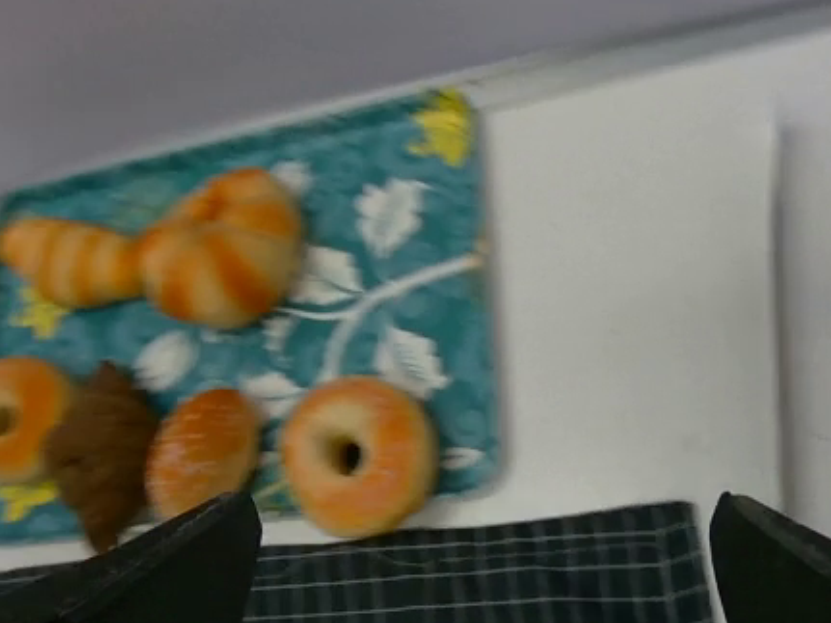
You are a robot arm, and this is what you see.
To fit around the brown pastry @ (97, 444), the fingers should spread 0.06 m.
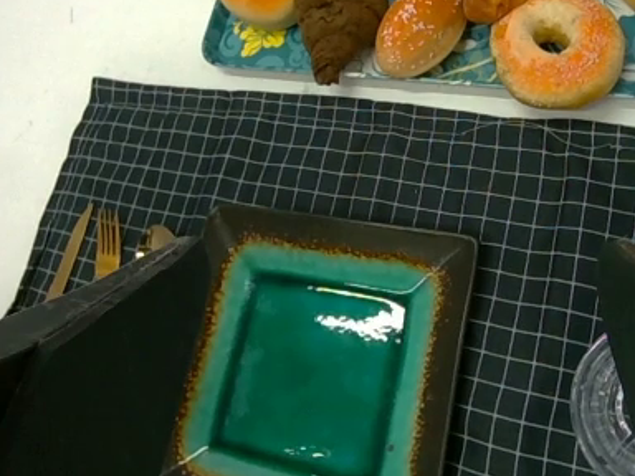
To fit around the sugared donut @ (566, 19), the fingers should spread 0.08 m.
